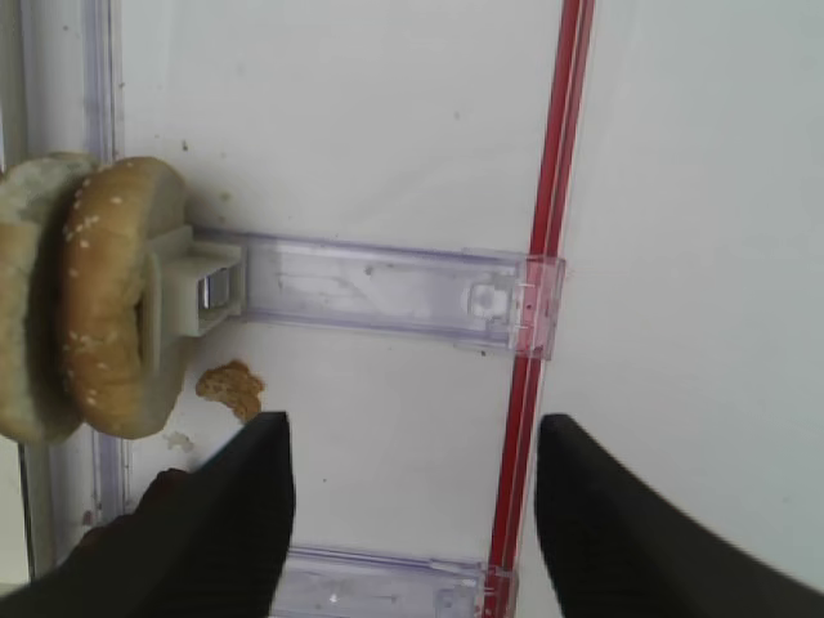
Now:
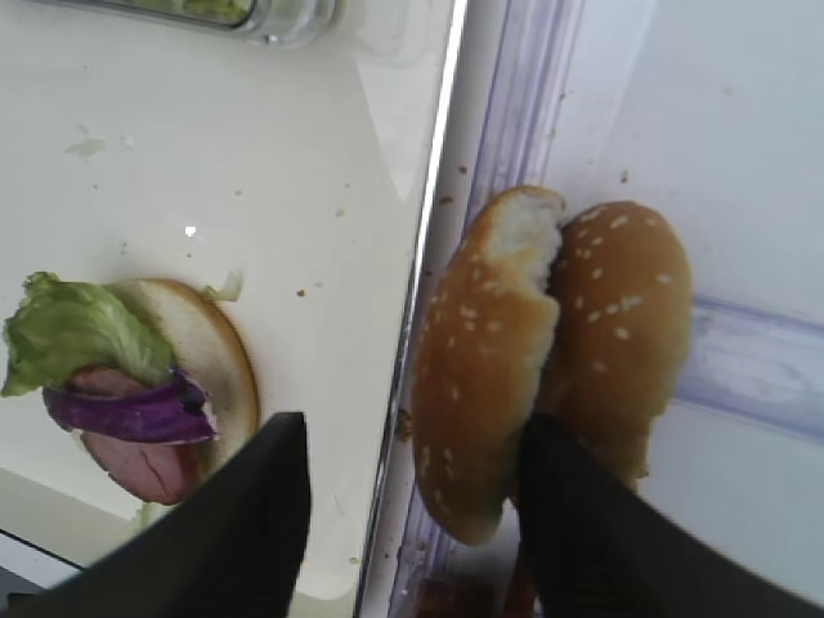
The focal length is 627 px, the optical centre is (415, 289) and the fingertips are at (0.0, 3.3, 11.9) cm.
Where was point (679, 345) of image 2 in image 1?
[127, 247]
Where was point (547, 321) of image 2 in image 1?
[26, 240]
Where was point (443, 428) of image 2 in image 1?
out of view
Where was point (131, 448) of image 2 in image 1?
out of view
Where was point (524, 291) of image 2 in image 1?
[6, 219]
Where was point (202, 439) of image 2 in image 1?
out of view
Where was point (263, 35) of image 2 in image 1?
out of view
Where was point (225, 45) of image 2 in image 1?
out of view
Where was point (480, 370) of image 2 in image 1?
out of view
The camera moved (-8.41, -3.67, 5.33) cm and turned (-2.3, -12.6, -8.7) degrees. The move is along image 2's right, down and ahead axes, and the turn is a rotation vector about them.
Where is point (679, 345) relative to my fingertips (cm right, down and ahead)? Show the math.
Same point in image 1: (127, 247)
Lens distortion: small
Corrected for the turn = (127, 247) rotated by (2.3, 12.6, 8.7) degrees = (290, 195)
Shift in x = 290 − 679 = -389 px
Pixels from centre = 290 − 415 = -125 px
Depth = (focal length × move right − pixels from centre × move ahead) ÷ shift = (627 × (-8.41) − (-125) × 5.33) ÷ (-389) = (-5273.07 − (-666.25)) ÷ (-389) = -4606.82 ÷ (-389) = 11.8 cm
Right of the camera = (x − centre x) × depth ÷ focal length = (679 − 415) × 11.8 ÷ 627 = 5.0 cm
Down from the camera = (y − centre y) × depth ÷ focal length = (345 − 289) × 11.8 ÷ 627 = 1.1 cm
Offset = (right, down, depth) − fingertips = (5.0, 1.1, 11.8) − (0.0, 3.3, 11.9) = (5.0, -2.2, -0.1) cm
Between the fingers? no
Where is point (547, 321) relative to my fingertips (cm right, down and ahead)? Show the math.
Same point in image 1: (26, 240)
Lens distortion: small
Corrected for the turn = (26, 240) rotated by (2.3, 12.6, 8.7) degrees = (207, 178)
Shift in x = 207 − 547 = -340 px
Pixels from centre = 207 − 415 = -208 px
Depth = (focal length × move right − pixels from centre × move ahead) ÷ shift = (627 × (-8.41) − (-208) × 5.33) ÷ (-340) = (-5273.07 − (-1108.64)) ÷ (-340) = -4164.43 ÷ (-340) = 12.2 cm
Right of the camera = (x − centre x) × depth ÷ focal length = (547 − 415) × 12.2 ÷ 627 = 2.6 cm
Down from the camera = (y − centre y) × depth ÷ focal length = (321 − 289) × 12.2 ÷ 627 = 0.6 cm
Offset = (right, down, depth) − fingertips = (2.6, 0.6, 12.2) − (0.0, 3.3, 11.9) = (2.6, -2.7, 0.3) cm
Between the fingers? no
